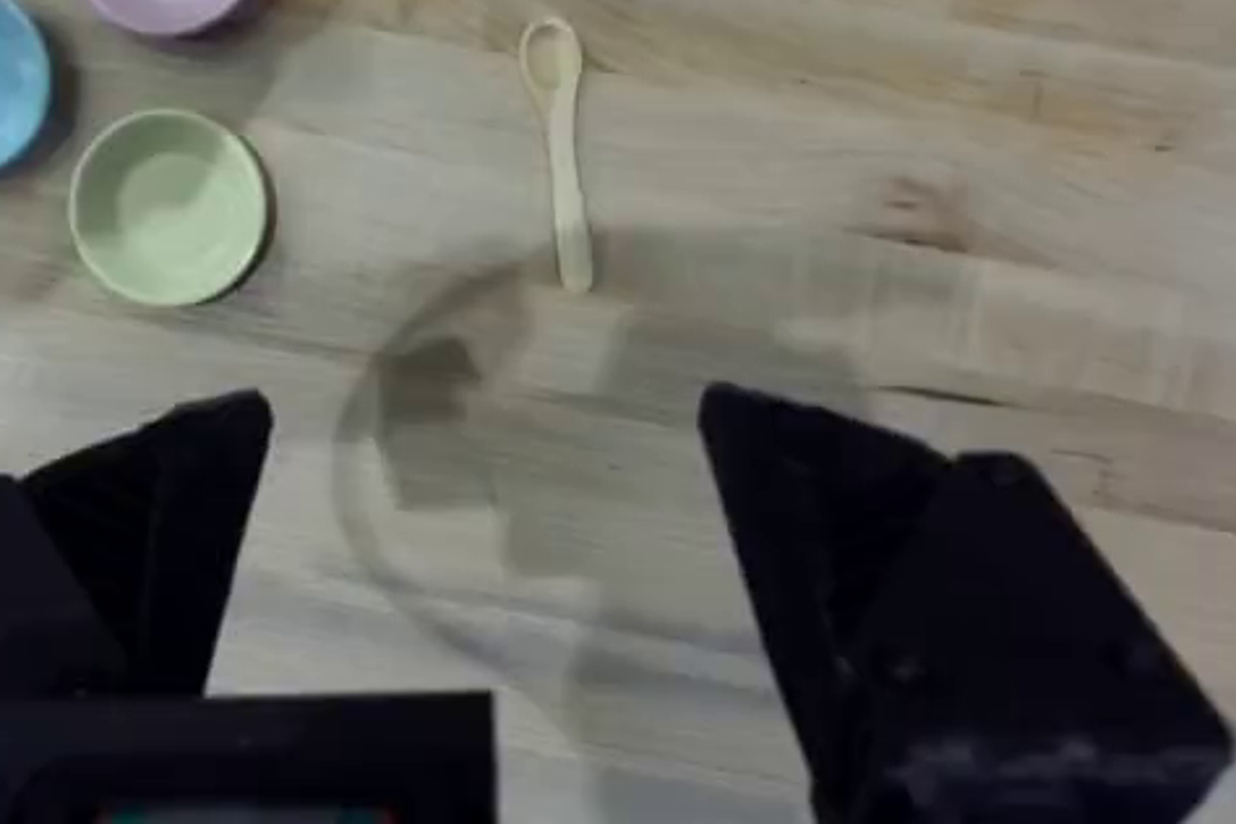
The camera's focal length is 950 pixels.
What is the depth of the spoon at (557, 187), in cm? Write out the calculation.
Actual span ~ 10.9 cm
Endpoints: (549, 13), (562, 284)
Span in the image = sqrt((562 - 549)**2 + (284 - 13)**2) = 271 px
Depth = focal length * actual span / span in the image = 950 * 10.9 / 271 = 38.2 cm
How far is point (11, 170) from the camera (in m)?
0.39
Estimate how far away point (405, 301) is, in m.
0.39
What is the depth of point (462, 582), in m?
0.40
